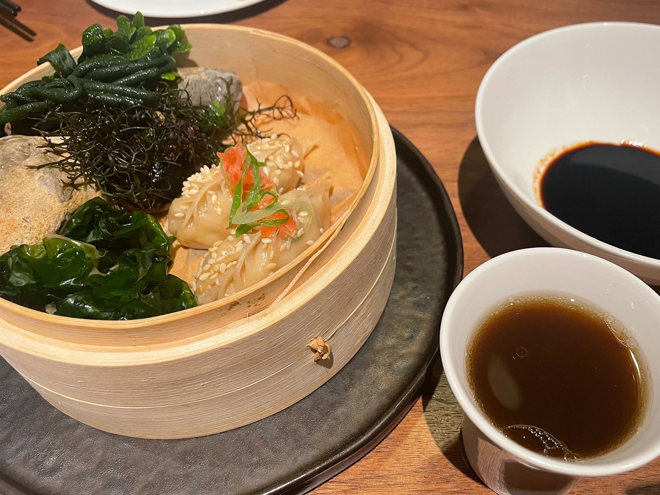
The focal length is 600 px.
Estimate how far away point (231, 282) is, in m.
0.245
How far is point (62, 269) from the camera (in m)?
0.227
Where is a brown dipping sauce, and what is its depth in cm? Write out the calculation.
Pixel: (556, 376)
Endpoints: (477, 328), (638, 425)
Size in pixels = √((638 − 477)² + (425 − 328)²) = 188 px
Physical size ≈ 6.6 cm
Distance = focal length × physical size ÷ size in pixels = 600 × 6.6 ÷ 188 = 21.1 cm
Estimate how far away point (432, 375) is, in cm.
25.1
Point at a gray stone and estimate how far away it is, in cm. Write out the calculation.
Pixel: (211, 86)
Endpoints: (181, 78), (242, 93)
Size in pixels = √((242 − 181)² + (93 − 78)²) = 63 px
Physical size ≈ 3.1 cm
Distance = focal length × physical size ÷ size in pixels = 600 × 3.1 ÷ 63 = 29.5 cm
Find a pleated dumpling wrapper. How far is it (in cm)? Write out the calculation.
Pixel: (218, 195)
Endpoints: (170, 231), (307, 140)
Size in pixels = √((307 − 170)² + (231 − 140)²) = 164 px
Physical size ≈ 7.4 cm
Distance = focal length × physical size ÷ size in pixels = 600 × 7.4 ÷ 164 = 27.1 cm
